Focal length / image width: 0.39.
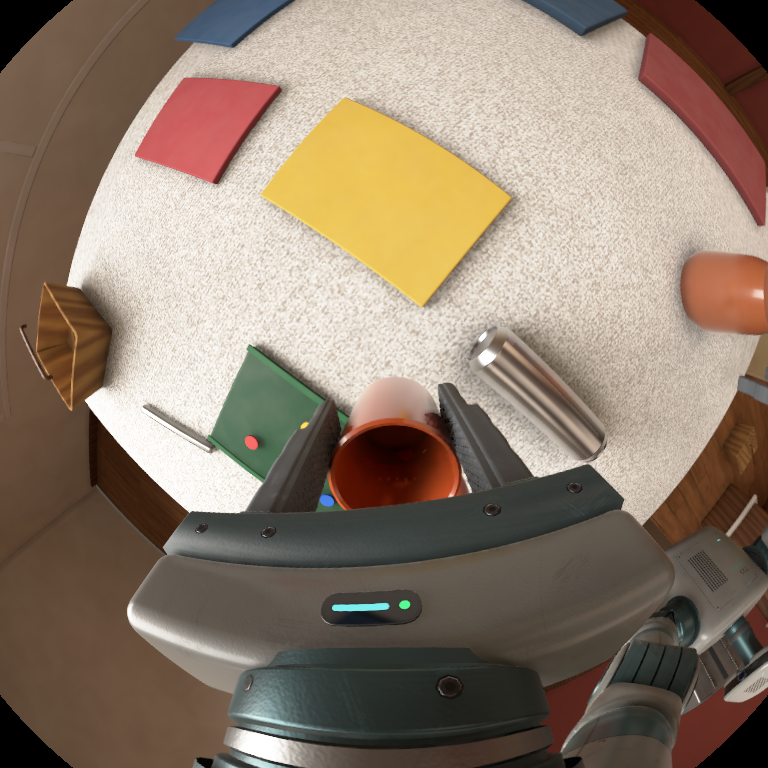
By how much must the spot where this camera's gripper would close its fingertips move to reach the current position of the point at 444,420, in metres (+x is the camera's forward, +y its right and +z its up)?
(-0.020, 0.036, -0.007)

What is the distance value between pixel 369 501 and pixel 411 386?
8.8 centimetres

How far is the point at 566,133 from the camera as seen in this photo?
9.86 inches

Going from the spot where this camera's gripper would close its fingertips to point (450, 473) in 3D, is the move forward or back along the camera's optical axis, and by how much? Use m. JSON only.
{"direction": "back", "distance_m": 0.037}

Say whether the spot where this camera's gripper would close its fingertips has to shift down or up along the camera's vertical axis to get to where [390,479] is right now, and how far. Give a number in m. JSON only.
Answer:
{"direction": "down", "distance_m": 0.056}

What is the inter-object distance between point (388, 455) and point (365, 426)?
0.109 meters

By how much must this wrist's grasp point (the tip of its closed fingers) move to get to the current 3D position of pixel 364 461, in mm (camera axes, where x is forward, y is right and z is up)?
(17, -18, -43)

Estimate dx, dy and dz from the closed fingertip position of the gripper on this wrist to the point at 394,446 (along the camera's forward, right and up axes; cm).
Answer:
(5.1, 0.6, -3.8)

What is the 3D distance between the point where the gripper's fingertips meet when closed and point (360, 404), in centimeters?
2.0

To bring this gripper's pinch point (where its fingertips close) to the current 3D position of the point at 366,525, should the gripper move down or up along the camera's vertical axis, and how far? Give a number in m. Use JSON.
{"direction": "down", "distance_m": 0.019}

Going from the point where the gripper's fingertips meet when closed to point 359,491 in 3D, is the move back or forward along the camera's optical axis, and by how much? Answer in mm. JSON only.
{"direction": "back", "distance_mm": 19}

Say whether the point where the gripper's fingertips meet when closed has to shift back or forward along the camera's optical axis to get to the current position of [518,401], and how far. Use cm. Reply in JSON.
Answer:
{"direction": "forward", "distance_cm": 9.9}

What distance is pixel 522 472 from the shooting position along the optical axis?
93mm

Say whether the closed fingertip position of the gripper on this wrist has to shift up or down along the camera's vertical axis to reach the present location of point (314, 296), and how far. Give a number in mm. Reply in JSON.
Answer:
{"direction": "up", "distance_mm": 125}

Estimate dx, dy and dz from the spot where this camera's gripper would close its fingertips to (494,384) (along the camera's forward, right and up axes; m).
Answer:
(0.101, 0.117, 0.016)

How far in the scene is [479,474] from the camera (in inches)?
4.06

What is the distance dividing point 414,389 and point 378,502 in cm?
8.4

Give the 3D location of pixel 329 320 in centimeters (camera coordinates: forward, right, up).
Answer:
(35.9, -6.7, 7.9)

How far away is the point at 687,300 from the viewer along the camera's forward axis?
27.0cm

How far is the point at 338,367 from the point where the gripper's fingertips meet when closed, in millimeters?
181
